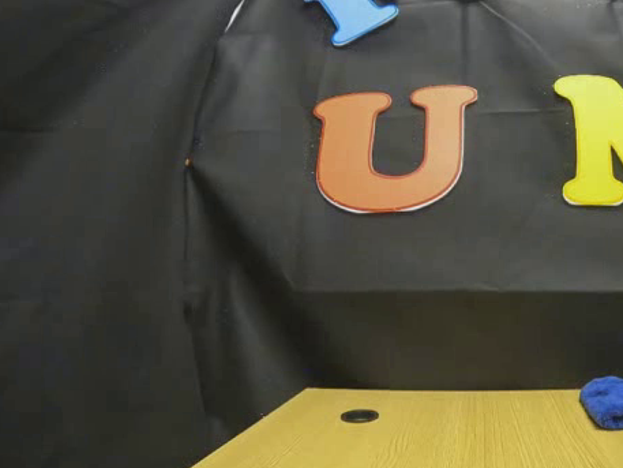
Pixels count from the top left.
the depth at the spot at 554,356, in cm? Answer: 56.0
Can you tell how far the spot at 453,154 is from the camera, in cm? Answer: 71.1
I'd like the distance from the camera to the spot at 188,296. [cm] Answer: 82.4
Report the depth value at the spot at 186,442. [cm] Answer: 72.6
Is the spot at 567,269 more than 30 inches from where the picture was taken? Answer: No
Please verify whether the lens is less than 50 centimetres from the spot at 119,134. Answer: No
